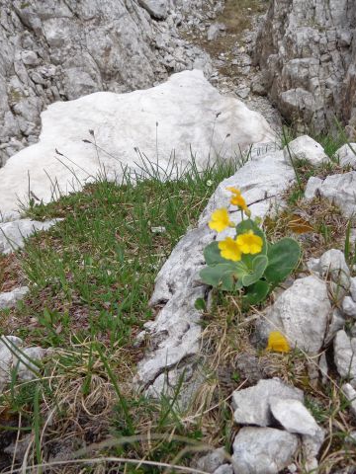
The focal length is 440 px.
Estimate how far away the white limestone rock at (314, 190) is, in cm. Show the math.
Edges: (317, 176), (307, 201)
Physical size ≈ 3.1 cm
Apparent size = √((317 - 307)² + (201 - 176)²) = 27 px
Distance from the camera = focal length · physical size / apparent size = 440 · 3.1 / 27 = 50.5 cm
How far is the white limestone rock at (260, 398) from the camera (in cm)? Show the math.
Edges: (234, 421), (301, 391)
Physical size ≈ 5.4 cm
Apparent size = √((301 - 234)² + (421 - 391)²) = 73 px
Distance from the camera = focal length · physical size / apparent size = 440 · 5.4 / 73 = 32.5 cm
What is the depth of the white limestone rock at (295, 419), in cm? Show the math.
Edges: (276, 397), (311, 436)
Physical size ≈ 3.7 cm
Apparent size = √((311 - 276)² + (436 - 397)²) = 52 px
Distance from the camera = focal length · physical size / apparent size = 440 · 3.7 / 52 = 31.3 cm
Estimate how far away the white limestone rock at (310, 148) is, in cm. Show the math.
Edges: (286, 145), (329, 158)
Physical size ≈ 6.2 cm
Apparent size = √((329 - 286)² + (158 - 145)²) = 45 px
Distance from the camera = focal length · physical size / apparent size = 440 · 6.2 / 45 = 60.6 cm
